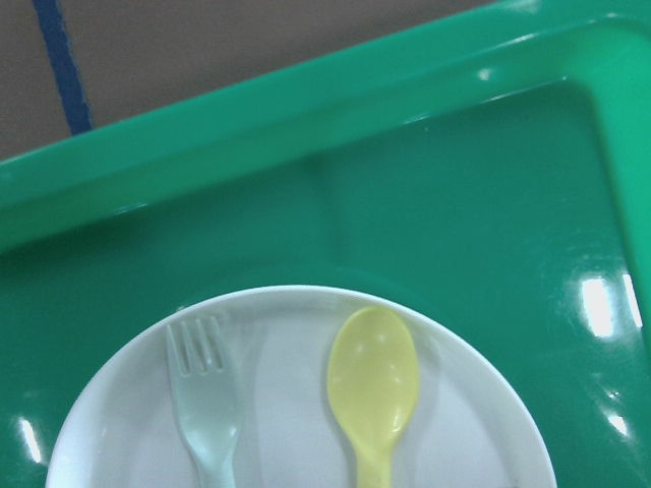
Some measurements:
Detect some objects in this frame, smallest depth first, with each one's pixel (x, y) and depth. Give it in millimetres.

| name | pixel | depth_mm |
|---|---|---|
| yellow plastic spoon | [373, 374] | 168 |
| green tray | [484, 173] | 172 |
| light green plastic fork | [204, 389] | 173 |
| white plate | [468, 427] | 173 |

